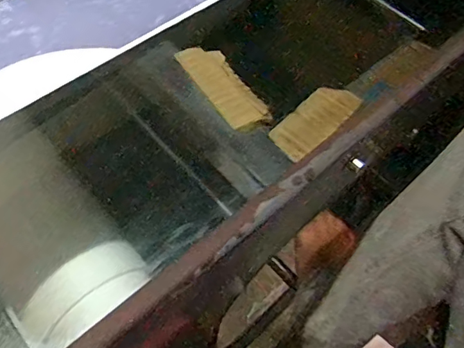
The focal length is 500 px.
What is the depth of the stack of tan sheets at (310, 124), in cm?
40.3
